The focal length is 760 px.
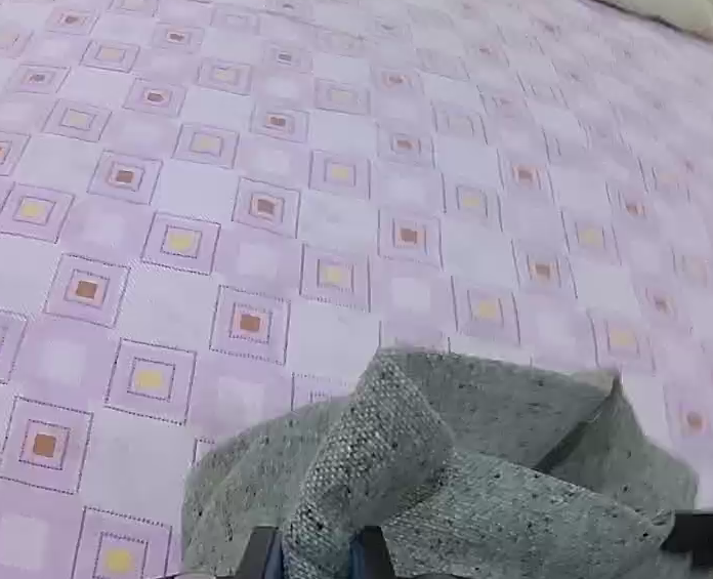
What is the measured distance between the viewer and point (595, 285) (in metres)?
0.388

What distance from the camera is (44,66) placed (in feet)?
1.335

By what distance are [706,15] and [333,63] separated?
1.459 ft

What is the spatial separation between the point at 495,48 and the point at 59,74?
0.307 metres

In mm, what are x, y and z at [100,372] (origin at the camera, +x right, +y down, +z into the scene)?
(-95, 30, 275)

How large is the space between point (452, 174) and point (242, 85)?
0.130m

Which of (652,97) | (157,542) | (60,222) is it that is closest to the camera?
(157,542)

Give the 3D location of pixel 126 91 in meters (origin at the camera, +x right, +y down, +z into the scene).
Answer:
(-0.125, -0.112, 0.405)

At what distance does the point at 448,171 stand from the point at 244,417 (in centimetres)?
20.5

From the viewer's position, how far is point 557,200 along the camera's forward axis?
0.432m

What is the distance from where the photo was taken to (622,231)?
43.0 centimetres

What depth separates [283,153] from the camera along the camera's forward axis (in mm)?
396

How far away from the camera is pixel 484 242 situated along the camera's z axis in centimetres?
38.7

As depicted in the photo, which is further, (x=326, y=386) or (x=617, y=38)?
(x=617, y=38)

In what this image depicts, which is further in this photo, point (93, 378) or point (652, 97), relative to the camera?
point (652, 97)

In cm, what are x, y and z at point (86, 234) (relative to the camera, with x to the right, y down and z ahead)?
(-11.8, -2.6, 32.4)

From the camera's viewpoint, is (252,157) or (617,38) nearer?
(252,157)

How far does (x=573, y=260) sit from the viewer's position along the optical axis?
0.397m

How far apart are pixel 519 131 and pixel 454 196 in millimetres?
95

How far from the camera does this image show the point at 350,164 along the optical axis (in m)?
0.404

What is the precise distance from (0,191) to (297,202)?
14.2cm

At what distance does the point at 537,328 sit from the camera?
1.161 ft

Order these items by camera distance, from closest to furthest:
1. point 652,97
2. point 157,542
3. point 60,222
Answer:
1. point 157,542
2. point 60,222
3. point 652,97
